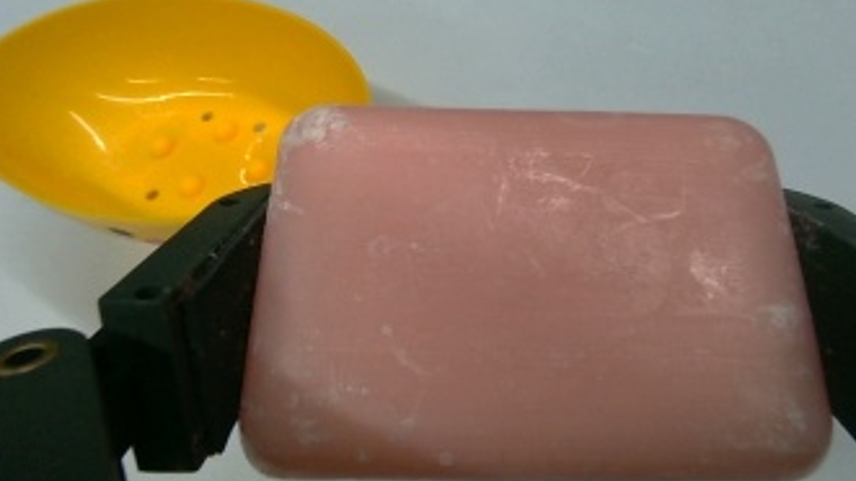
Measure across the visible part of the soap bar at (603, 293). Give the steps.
Physical size ≈ 7.3 cm
Edge pixels: (258, 291), (803, 295)
Size in the image = √((803 − 258)² + (295 − 291)²) = 545 px
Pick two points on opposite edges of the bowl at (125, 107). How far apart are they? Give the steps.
Physical size ≈ 8.9 cm
Edge pixels: (6, 181), (298, 16)
Size in the image = √((298 − 6)² + (181 − 16)²) = 335 px
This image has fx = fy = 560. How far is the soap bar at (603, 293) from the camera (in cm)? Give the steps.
Distance = focal length × physical size / size in the image = 560 × 7.3 / 545 = 7.5 cm
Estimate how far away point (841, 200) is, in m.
0.175
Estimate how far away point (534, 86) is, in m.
0.210
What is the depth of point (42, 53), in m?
0.174
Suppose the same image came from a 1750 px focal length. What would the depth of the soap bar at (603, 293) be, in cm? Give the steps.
Distance = focal length × physical size / size in the image = 1750 × 7.3 / 545 = 23.4 cm
